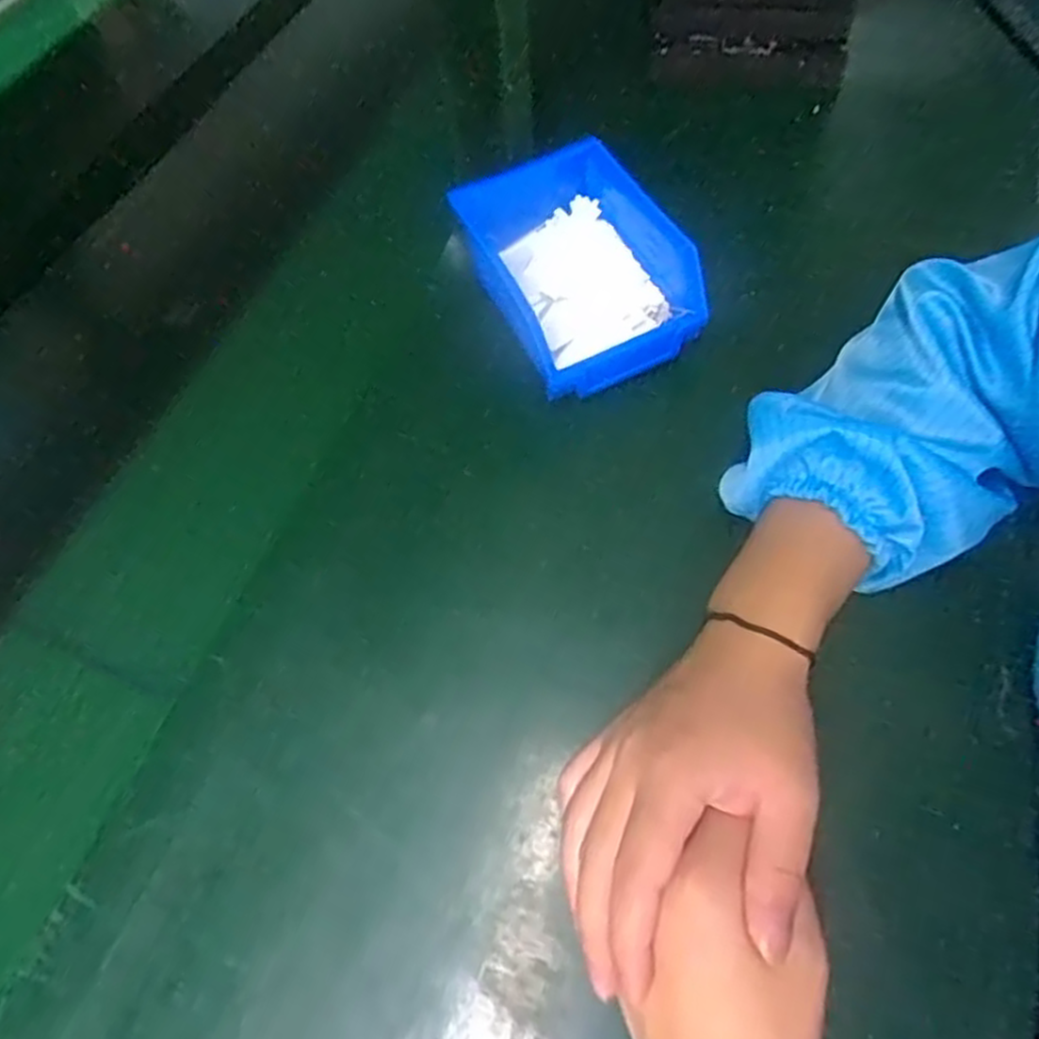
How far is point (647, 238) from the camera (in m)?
0.441
